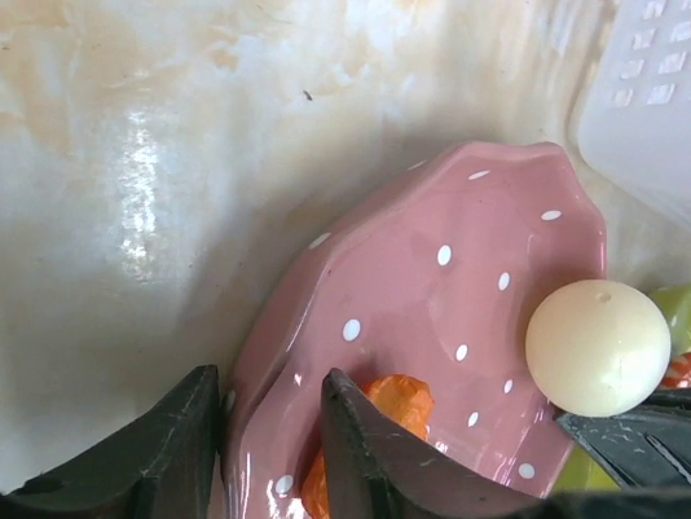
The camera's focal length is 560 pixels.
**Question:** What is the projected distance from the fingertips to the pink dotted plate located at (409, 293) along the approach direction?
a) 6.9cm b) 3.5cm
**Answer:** b

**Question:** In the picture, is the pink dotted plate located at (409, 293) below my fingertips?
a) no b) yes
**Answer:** a

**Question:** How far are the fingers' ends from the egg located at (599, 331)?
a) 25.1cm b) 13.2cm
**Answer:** b

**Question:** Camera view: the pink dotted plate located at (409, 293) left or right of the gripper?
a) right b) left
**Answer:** a

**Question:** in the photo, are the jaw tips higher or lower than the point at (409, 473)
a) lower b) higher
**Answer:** b

